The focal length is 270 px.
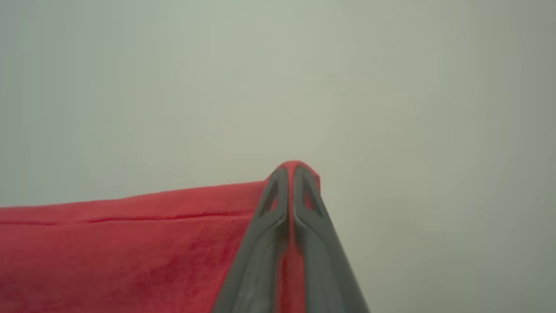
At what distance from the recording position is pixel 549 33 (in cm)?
36.9

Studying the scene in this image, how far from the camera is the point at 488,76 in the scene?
39.6 centimetres

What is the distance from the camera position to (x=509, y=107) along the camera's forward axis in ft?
1.284

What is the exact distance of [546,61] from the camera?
0.373 m

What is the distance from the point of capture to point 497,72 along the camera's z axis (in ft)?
1.286
